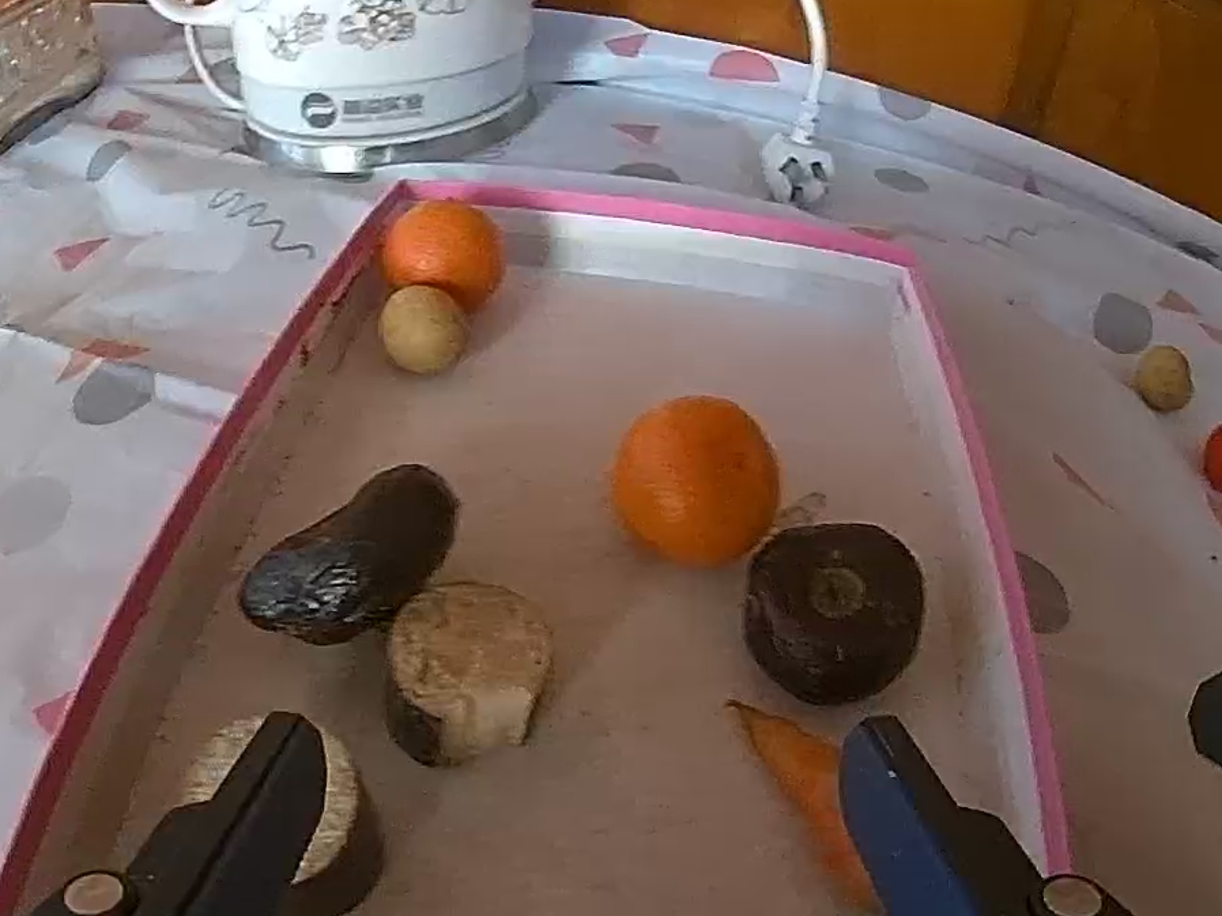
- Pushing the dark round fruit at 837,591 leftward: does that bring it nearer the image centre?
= yes
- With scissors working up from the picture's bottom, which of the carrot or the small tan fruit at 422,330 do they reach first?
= the carrot
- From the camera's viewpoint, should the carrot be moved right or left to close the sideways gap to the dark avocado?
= left
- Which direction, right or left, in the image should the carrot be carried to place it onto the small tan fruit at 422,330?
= left
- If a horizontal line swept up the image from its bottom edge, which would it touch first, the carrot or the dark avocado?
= the carrot
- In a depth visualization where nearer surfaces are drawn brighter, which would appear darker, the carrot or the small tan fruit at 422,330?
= the small tan fruit
